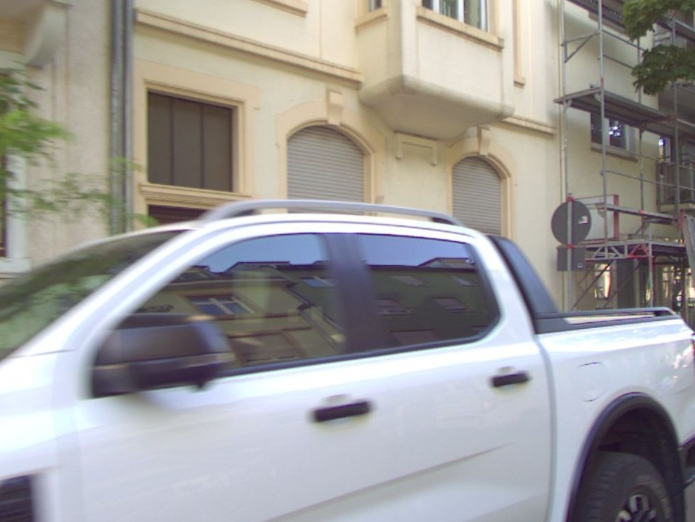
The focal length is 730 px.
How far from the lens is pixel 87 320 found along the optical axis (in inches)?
69.8

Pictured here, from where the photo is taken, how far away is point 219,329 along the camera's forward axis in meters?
3.24

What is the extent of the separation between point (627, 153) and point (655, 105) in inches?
75.5

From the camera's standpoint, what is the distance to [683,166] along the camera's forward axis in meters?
17.1

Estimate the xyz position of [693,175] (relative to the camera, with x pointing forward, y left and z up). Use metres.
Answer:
(16.90, -7.73, 1.82)

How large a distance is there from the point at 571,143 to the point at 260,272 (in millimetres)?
13476

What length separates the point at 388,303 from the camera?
2.62m

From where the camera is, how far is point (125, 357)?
333 cm

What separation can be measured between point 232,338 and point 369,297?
888 millimetres

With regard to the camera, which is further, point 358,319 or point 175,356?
point 175,356

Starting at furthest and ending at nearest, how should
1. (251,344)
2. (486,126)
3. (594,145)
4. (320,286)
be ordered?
(594,145)
(486,126)
(251,344)
(320,286)

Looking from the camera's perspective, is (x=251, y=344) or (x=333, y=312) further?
(x=251, y=344)

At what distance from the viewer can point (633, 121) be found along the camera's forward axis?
16482mm

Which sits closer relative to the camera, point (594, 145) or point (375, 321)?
point (375, 321)

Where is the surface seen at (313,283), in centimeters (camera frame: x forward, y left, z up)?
(259, 13, -8)

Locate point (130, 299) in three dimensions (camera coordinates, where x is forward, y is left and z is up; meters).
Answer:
(1.93, 0.59, -0.10)

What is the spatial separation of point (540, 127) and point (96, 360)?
1203cm

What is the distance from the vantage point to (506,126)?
13156mm

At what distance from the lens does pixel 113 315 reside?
6.01ft

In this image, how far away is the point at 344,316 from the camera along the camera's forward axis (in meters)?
2.40

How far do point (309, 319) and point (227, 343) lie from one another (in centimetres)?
62

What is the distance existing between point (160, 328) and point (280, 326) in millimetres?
934

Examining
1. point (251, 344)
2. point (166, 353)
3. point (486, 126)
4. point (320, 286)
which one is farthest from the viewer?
point (486, 126)
